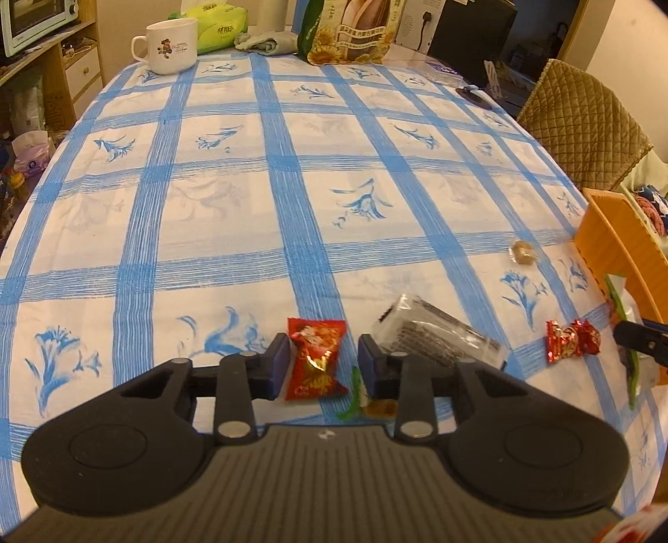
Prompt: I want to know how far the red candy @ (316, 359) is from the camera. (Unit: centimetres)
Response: 15.2 centimetres

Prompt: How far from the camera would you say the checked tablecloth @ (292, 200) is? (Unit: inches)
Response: 9.7 inches

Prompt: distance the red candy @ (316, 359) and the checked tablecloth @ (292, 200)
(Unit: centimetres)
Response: 13.8 centimetres

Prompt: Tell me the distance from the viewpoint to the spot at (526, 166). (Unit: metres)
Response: 0.393 metres

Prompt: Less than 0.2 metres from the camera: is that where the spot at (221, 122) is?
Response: Nope

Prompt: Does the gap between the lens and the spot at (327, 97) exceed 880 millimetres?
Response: Nope

